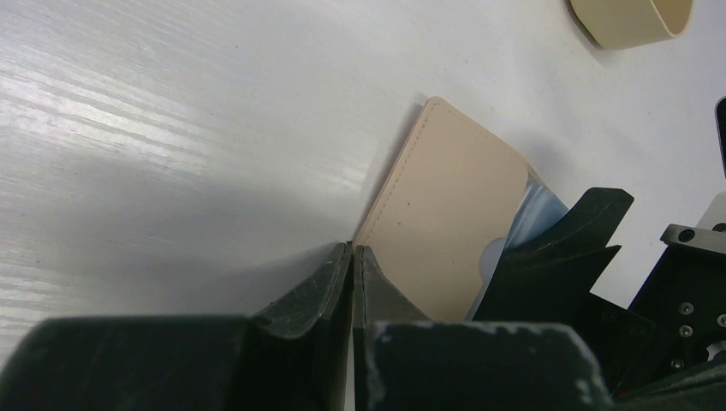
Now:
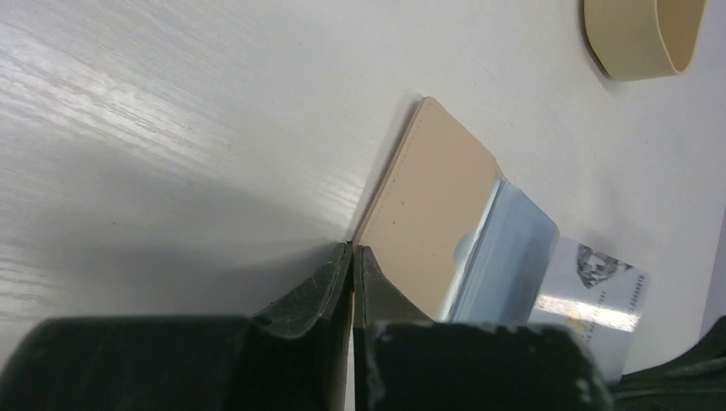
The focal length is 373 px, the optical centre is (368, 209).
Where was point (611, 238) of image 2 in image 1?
hidden
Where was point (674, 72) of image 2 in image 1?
[670, 36]
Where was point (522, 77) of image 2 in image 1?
[502, 57]
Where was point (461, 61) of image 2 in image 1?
[431, 47]
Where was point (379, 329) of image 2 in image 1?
on the gripper
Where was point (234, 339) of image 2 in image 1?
on the gripper
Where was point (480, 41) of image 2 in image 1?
[451, 24]
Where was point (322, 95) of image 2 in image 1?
[274, 101]
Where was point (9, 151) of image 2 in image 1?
out of view
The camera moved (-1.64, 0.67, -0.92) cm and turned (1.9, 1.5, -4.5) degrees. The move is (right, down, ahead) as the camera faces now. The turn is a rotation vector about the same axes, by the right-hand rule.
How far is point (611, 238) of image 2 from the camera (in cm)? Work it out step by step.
Match in image 1: hidden, so can't triangulate
Depth ≈ 32.8 cm
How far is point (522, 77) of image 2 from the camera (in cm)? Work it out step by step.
Match in image 1: (502, 57)
Lens distortion: small
Without the rotation = (502, 57) rotated by (-1.9, -1.5, 4.5) degrees = (500, 83)
Disparity in x = 500 − 522 = -22 px
Pixels from centre = 500 − 368 = 132 px
Depth = (focal length × move right − pixels from centre × move ahead) ÷ disparity = (373 × (-1.64) − 132 × (-0.92)) ÷ (-22) = (-611.72 − (-121.44)) ÷ (-22) = -490.28 ÷ (-22) = 22.3 cm
